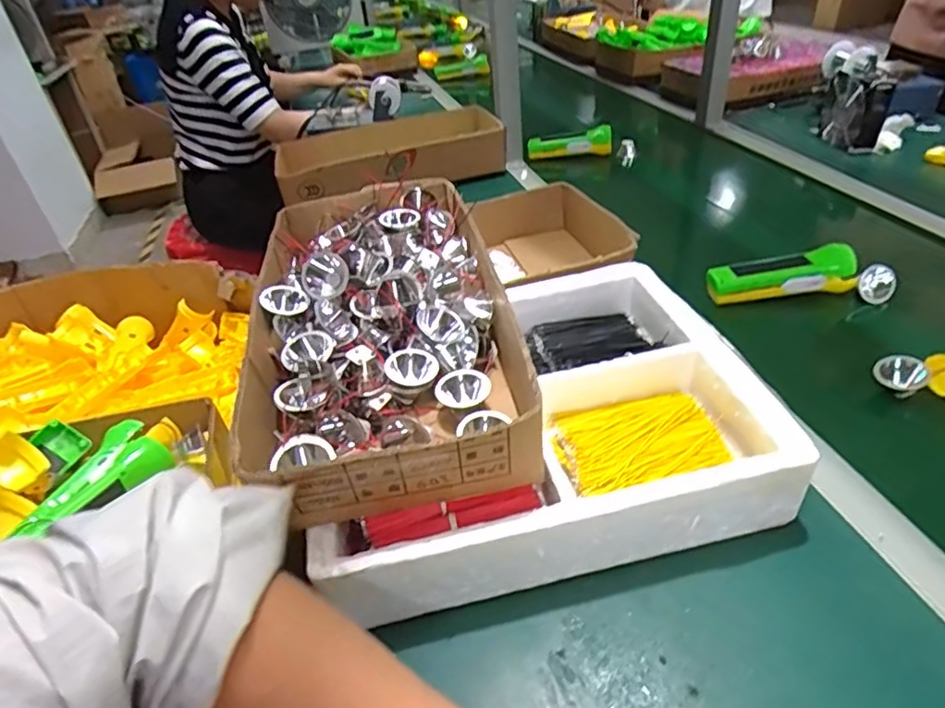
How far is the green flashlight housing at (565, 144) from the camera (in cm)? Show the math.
Edges: (526, 145), (612, 139)
True size: about 17.2 cm
Size in pixels = sqrt((612 - 526)^2 + (145 - 139)^2) = 86 px
Focal length: about 590 px
Distance = focal length * true size / size in pixels = 590 * 17.2 / 86 = 118.0 cm
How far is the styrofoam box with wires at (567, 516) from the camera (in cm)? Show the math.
Edges: (308, 575), (817, 447)
True size: about 49.8 cm
Size in pixels = sqrt((817 - 308)^2 + (575 - 447)^2) = 525 px
Distance = focal length * true size / size in pixels = 590 * 49.8 / 525 = 56.0 cm
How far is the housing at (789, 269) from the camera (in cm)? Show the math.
Edges: (707, 290), (857, 259)
True size: about 19.1 cm
Size in pixels = sqrt((857 - 707)^2 + (290 - 259)^2) = 153 px
Distance = focal length * true size / size in pixels = 590 * 19.1 / 153 = 73.7 cm
